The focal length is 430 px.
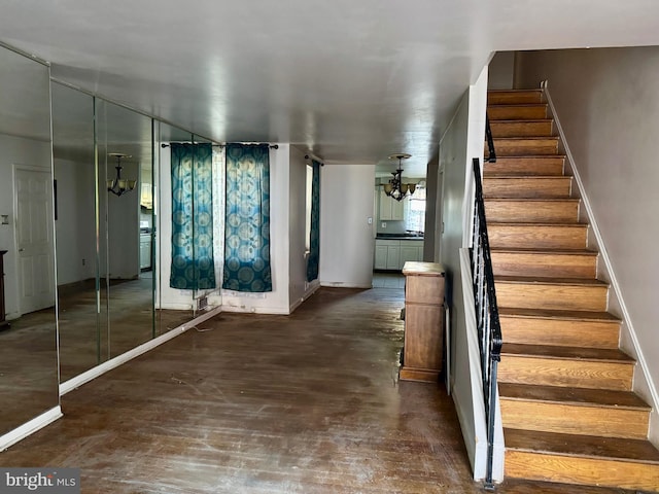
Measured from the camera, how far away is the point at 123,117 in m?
3.96

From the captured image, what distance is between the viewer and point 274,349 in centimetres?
442

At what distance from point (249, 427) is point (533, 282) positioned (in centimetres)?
222

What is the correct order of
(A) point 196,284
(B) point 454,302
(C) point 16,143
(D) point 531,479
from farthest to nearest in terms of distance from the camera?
1. (A) point 196,284
2. (B) point 454,302
3. (C) point 16,143
4. (D) point 531,479

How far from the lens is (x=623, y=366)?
260 cm

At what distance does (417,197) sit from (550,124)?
6.63 metres

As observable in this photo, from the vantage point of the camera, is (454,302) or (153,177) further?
(153,177)

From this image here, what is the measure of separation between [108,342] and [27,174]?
6.00 ft

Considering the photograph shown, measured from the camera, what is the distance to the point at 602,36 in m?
2.17

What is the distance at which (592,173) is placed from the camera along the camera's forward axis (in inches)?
134

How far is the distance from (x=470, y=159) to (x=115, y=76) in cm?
259

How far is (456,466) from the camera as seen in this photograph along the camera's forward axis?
7.82 ft

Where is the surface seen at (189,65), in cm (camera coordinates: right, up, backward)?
(-89, 116, -272)

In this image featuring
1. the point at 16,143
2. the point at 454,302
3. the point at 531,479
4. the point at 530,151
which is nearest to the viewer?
the point at 531,479

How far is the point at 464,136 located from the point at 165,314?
3.92 metres

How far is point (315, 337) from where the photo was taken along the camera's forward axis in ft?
16.0

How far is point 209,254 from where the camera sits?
5594 millimetres

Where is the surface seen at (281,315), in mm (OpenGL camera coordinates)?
(-655, -937, -5852)

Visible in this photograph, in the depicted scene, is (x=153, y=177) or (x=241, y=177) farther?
(x=241, y=177)

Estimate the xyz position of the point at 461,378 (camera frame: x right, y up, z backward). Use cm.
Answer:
(91, -90, -293)

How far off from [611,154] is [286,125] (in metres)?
2.95

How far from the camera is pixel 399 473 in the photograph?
230 cm

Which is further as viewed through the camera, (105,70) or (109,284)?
(109,284)
